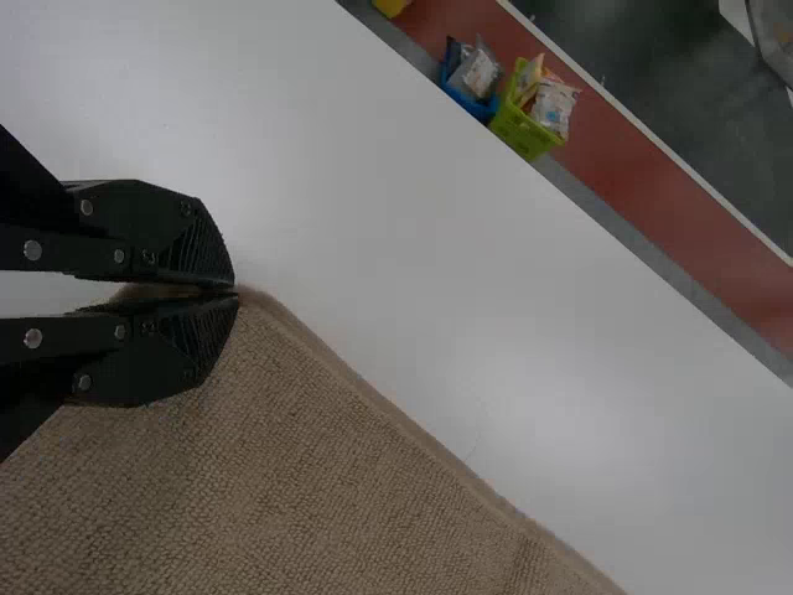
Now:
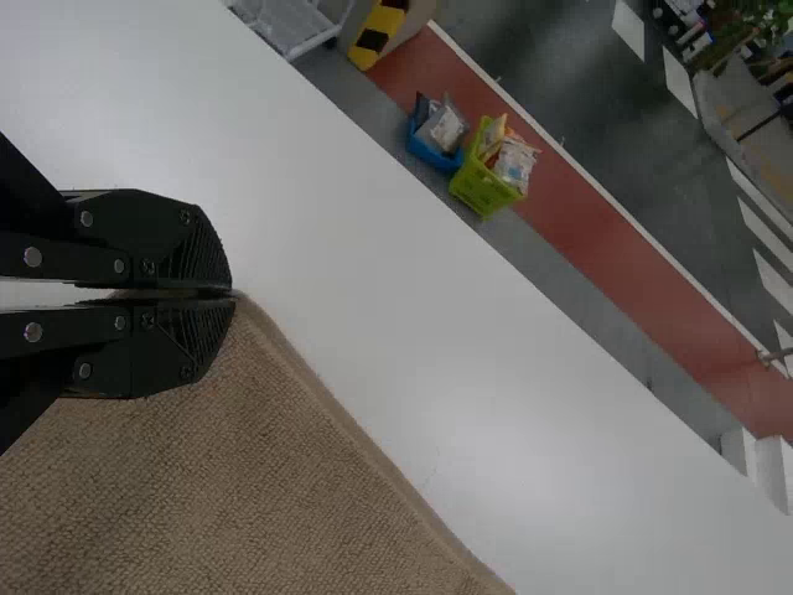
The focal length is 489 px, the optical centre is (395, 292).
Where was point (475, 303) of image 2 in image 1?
[528, 232]
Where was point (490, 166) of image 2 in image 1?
[526, 111]
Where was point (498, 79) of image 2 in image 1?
[532, 18]
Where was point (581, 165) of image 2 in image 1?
[624, 105]
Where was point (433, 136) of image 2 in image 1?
[465, 83]
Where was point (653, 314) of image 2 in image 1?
[703, 259]
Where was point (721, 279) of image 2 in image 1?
[778, 220]
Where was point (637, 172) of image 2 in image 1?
[685, 110]
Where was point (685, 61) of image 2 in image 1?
out of view
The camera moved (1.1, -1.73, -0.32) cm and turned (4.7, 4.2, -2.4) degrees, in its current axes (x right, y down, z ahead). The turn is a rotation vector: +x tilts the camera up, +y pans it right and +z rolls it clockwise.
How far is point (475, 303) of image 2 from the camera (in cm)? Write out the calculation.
In image 1: (528, 232)
Lens distortion: small
Without the rotation = (528, 232) rotated by (-4.7, -4.2, 2.4) degrees = (491, 278)
Disparity in y = 278 − 303 = -25 px
Pixels from centre = 278 − 292 = -14 px
Depth = (focal length × move down − pixels from centre × move ahead) / disparity = (489 × (-1.73) − (-14) × (-0.32)) / (-25) = (-845.97 − 4.48) / (-25) = -850.45 / (-25) = 34.0 cm
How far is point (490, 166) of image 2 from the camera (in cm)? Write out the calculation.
In image 1: (526, 111)
Lens distortion: small
Without the rotation = (526, 111) rotated by (-4.7, -4.2, 2.4) degrees = (492, 163)
Disparity in y = 163 − 166 = -3 px, too small to triangulate
Depth ≈ 180.6 cm
